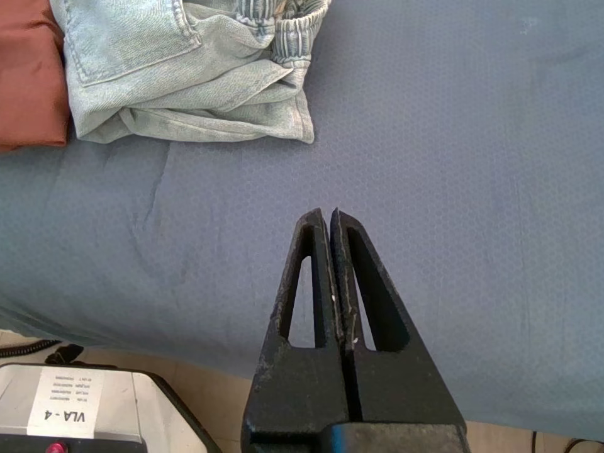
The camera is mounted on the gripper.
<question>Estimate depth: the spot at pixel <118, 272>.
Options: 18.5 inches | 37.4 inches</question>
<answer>18.5 inches</answer>
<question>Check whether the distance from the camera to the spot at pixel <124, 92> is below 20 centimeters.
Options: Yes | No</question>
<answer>No</answer>
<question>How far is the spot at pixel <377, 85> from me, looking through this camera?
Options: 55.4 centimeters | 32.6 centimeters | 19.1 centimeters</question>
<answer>55.4 centimeters</answer>
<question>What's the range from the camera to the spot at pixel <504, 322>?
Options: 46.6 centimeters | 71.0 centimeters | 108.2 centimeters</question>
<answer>46.6 centimeters</answer>
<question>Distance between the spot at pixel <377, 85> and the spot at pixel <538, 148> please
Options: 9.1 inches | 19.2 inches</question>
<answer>9.1 inches</answer>
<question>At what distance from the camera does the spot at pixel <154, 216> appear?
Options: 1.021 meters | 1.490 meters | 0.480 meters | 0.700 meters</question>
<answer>0.480 meters</answer>
